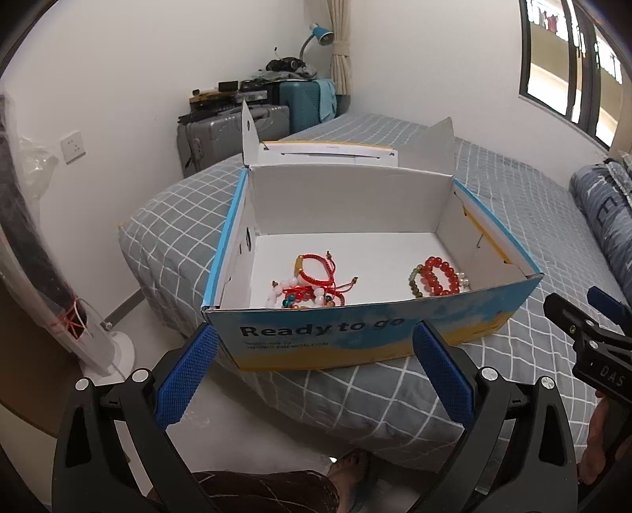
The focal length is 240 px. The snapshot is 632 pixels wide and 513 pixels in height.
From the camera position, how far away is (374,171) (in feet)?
1.092

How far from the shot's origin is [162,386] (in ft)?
0.199

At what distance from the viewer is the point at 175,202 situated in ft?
1.498

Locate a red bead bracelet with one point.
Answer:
(441,274)

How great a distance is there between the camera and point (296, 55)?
1.048m

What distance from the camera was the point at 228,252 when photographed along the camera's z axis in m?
0.201

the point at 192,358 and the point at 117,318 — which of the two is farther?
the point at 117,318

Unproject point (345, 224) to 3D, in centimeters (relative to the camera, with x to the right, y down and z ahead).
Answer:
(5.0, -5.7, 39.2)

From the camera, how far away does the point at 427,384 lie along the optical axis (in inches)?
8.46

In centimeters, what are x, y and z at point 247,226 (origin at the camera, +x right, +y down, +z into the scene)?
(-9.2, -4.6, 32.4)

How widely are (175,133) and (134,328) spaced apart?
0.845 metres

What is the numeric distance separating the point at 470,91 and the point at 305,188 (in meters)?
1.239

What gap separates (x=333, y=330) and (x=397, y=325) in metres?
0.053

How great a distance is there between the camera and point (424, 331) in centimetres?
9.6

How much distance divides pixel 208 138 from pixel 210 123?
0.054 metres

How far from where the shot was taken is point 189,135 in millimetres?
724

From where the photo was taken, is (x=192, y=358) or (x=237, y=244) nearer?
(x=192, y=358)

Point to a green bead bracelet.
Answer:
[413, 283]

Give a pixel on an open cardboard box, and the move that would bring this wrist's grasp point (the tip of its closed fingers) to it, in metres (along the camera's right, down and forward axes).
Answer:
[356,336], offset (0.033, 0.026, 0.055)

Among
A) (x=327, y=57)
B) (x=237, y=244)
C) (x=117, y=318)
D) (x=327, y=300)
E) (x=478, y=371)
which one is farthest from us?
(x=327, y=57)
